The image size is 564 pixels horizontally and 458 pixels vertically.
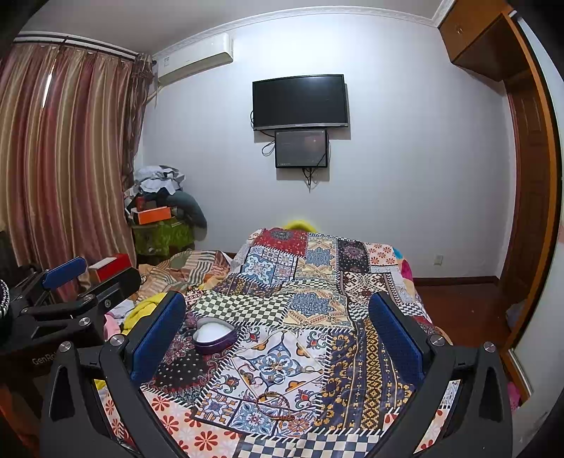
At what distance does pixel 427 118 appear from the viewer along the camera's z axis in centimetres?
123.3

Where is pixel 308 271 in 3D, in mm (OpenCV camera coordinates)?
(134, 154, 852)

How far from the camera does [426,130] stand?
4.145ft

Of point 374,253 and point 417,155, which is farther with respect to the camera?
point 417,155

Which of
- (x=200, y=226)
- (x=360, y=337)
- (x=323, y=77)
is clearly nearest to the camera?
(x=360, y=337)

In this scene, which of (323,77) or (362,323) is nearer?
(362,323)

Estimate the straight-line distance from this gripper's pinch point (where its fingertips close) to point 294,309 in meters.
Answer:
0.444

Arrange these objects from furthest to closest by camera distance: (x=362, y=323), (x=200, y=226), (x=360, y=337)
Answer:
1. (x=200, y=226)
2. (x=362, y=323)
3. (x=360, y=337)

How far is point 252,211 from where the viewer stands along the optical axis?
72.78 inches

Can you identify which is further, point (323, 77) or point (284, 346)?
point (323, 77)

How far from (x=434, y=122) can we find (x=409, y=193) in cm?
65.2

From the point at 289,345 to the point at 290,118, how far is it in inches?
60.53

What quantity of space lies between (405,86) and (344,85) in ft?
1.739

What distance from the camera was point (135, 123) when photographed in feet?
5.720

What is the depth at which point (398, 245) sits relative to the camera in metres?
1.588

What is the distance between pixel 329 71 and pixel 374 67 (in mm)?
389

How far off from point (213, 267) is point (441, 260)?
185.6 cm

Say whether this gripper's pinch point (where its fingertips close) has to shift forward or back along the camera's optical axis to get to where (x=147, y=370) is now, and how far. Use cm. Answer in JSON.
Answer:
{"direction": "back", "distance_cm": 6.5}

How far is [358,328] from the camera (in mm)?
450

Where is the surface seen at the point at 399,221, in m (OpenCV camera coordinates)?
(0.997, -0.094, 1.532)

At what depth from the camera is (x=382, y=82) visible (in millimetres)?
1254

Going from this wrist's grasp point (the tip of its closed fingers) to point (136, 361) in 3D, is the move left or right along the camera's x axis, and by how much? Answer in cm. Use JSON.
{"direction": "left", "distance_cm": 5.4}

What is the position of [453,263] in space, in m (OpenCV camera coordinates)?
(1.624, 0.277, 1.471)

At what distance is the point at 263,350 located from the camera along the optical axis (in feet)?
1.372

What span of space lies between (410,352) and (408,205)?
1752 mm

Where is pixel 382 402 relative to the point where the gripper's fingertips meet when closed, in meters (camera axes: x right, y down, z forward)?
(0.160, 0.218, 0.092)

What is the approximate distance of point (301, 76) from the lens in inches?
53.74
